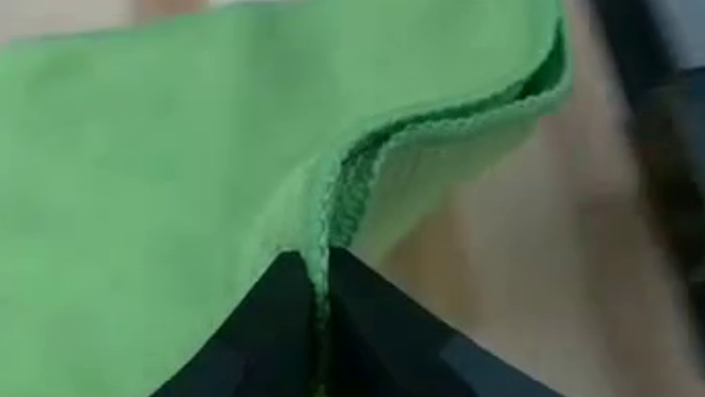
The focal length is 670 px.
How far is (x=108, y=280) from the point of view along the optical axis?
0.760 feet

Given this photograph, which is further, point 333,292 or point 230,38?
point 230,38

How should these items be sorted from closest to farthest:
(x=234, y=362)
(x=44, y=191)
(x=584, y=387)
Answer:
(x=234, y=362) → (x=584, y=387) → (x=44, y=191)

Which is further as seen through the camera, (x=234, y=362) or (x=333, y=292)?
(x=333, y=292)

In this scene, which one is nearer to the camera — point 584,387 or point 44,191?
point 584,387

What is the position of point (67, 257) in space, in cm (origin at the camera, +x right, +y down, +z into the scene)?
(-10.7, 2.2, 23.9)

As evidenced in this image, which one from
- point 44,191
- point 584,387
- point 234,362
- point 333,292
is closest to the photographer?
point 234,362

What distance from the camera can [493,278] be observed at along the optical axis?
0.21 meters

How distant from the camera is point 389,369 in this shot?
0.07 meters

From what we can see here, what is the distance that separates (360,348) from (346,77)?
167 mm

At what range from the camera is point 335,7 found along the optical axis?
248mm

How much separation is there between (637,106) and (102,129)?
0.19 metres

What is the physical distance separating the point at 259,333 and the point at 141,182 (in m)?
0.18

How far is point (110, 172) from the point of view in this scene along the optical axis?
0.812 ft

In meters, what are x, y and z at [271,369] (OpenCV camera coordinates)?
(-0.008, 0.017, 0.067)

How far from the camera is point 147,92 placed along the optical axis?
25.6 centimetres

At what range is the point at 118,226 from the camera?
0.24 metres

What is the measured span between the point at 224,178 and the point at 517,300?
104 mm

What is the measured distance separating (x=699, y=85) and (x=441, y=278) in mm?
85

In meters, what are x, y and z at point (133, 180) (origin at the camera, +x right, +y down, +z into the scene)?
(-0.083, -0.007, 0.244)

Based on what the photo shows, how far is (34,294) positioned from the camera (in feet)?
0.77

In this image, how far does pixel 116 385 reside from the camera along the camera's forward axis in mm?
215

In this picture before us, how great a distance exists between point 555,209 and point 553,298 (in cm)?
2.7
